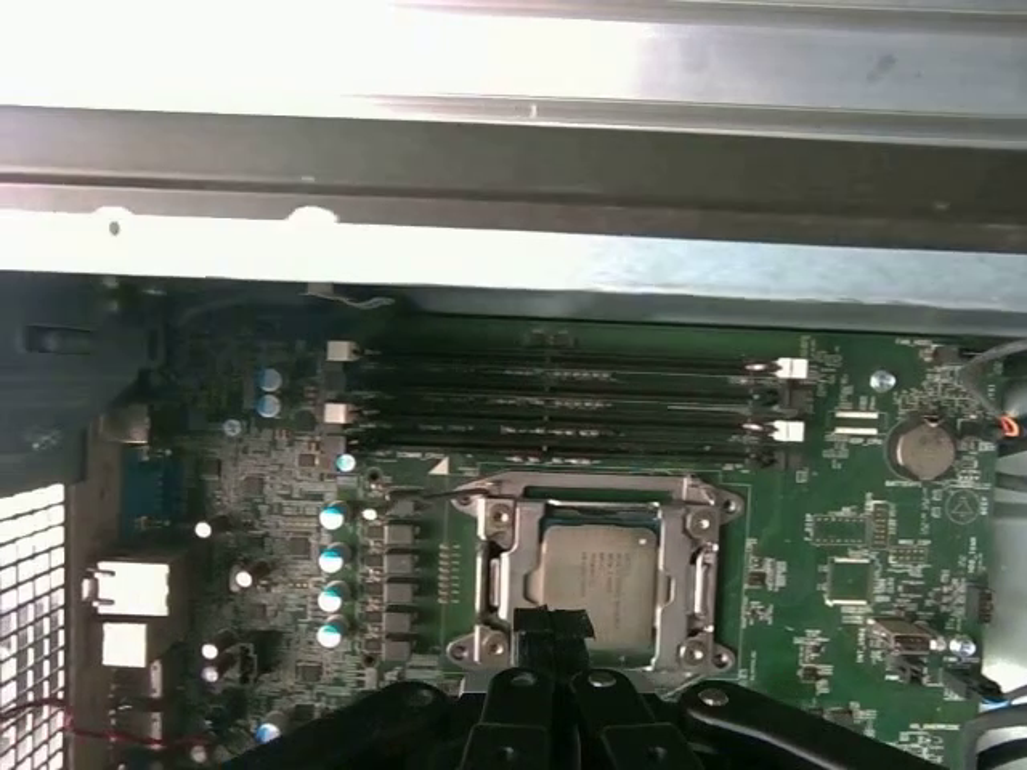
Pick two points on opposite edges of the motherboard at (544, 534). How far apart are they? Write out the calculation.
Real size ~ 28.9 cm
Endpoints: (188, 532), (987, 537)
Size in the image = sqrt((987 - 188)**2 + (537 - 532)**2) = 799 px
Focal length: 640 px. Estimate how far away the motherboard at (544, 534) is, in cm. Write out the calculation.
Distance = focal length * real size / size in the image = 640 * 28.9 / 799 = 23.1 cm
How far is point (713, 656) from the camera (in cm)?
23.0
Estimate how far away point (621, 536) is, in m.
0.221
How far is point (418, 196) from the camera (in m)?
0.074
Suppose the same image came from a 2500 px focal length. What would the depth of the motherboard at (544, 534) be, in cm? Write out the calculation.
Distance = focal length * real size / size in the image = 2500 * 28.9 / 799 = 90.4 cm
